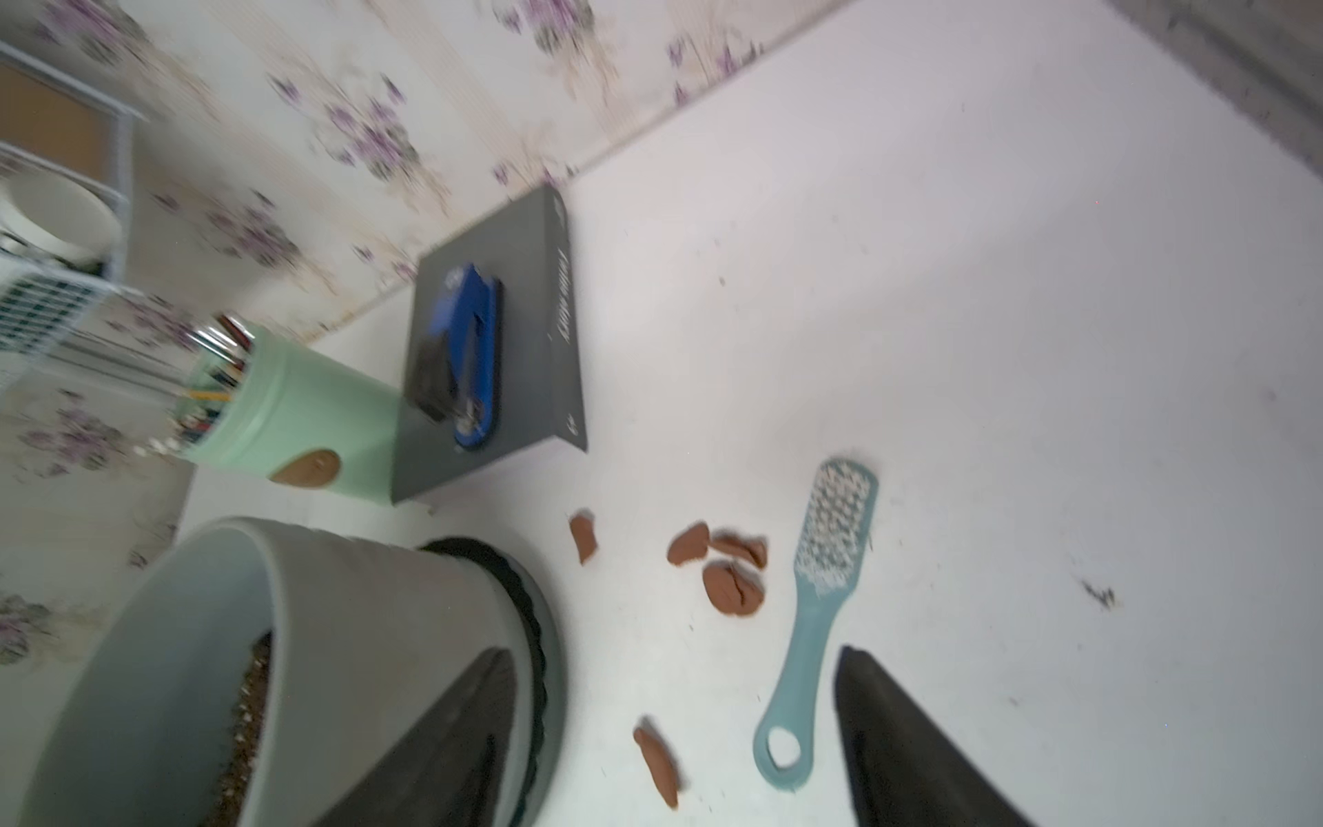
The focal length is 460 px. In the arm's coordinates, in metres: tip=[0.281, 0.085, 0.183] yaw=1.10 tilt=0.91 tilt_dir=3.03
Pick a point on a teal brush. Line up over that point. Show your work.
Teal brush: at (834, 538)
Going straight down, the gripper lands at: (804, 634)
Offset right in the image: about 0.021 m
Offset up in the image: about 0.045 m
Image right, in the arm's axes = (cos(yaw), sin(yaw)) = (cos(1.10), sin(1.10)) = (0.454, 0.891)
Image up, in the arm's axes = (-sin(yaw), cos(yaw)) = (-0.891, 0.454)
Move = offset right * image right + offset up * image up = 0.021 * (0.454, 0.891) + 0.045 * (-0.891, 0.454) = (-0.031, 0.039) m
Target = tip + move = (0.281, 0.085) + (-0.031, 0.039) = (0.250, 0.124) m
Length of the move = sqrt((-0.031)^2 + 0.039^2) = 0.050 m
Already lined up (within 0.02 m)? 0.050 >= 0.02, so no
